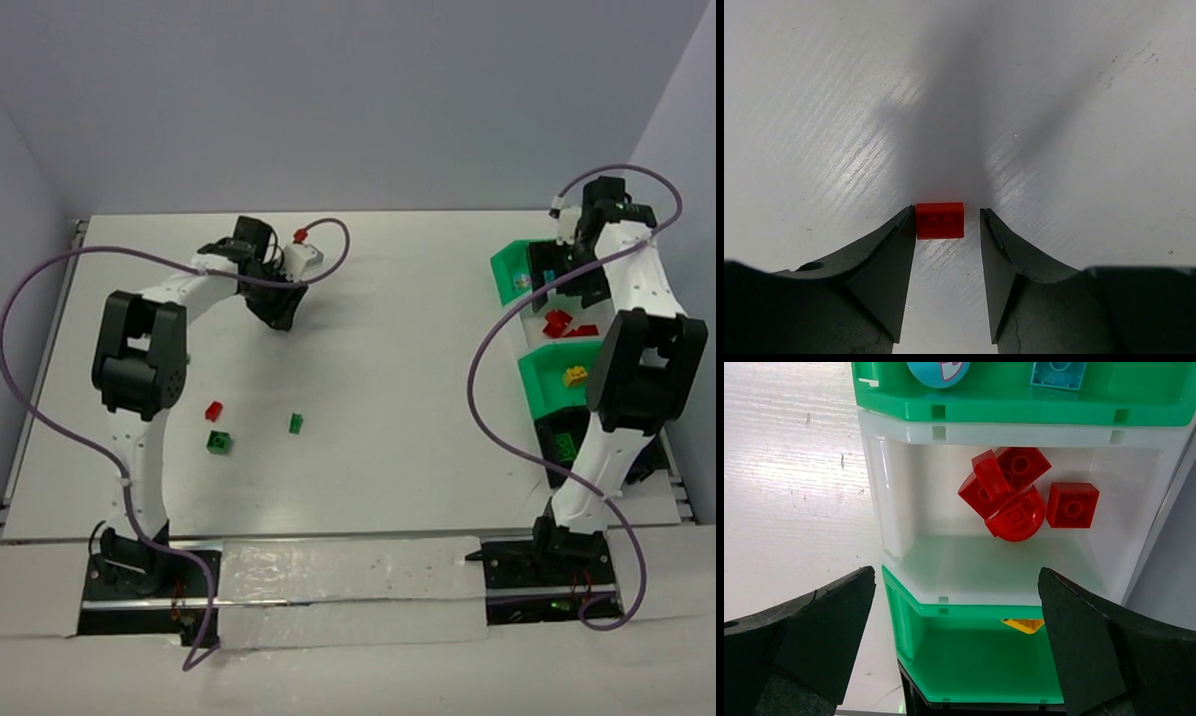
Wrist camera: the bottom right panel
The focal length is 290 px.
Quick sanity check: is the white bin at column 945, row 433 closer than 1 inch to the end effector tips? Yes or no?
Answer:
no
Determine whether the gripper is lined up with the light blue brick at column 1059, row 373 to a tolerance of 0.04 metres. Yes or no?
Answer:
no
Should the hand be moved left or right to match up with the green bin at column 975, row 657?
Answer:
Should be right.
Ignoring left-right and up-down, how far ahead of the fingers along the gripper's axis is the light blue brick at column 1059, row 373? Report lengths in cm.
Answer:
About 11.1 centimetres along the axis.
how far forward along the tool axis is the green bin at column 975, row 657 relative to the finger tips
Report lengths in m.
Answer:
Around 0.013 metres forward.
